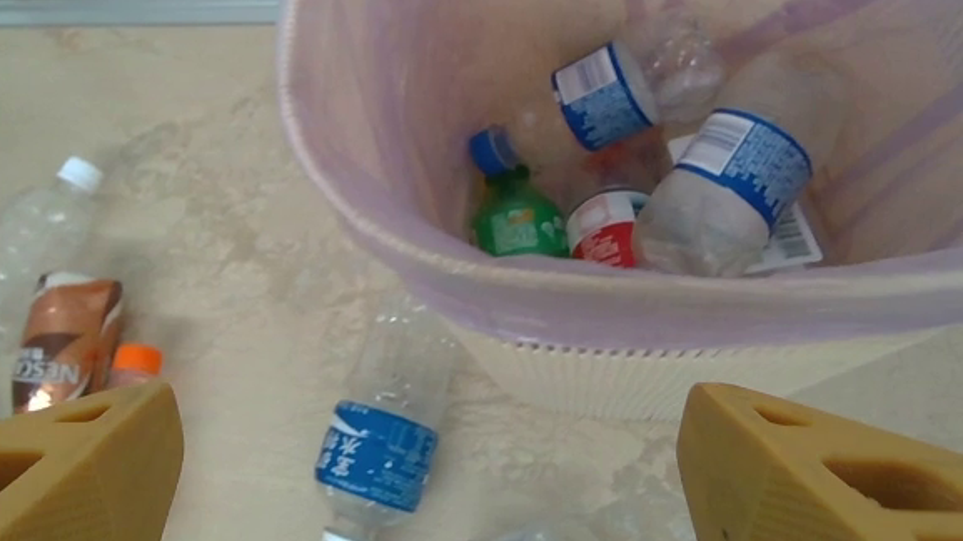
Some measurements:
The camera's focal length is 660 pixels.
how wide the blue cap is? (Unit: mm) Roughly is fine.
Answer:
26
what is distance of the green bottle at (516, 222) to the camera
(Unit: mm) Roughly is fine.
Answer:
413
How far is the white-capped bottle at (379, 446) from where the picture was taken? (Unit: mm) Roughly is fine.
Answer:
365
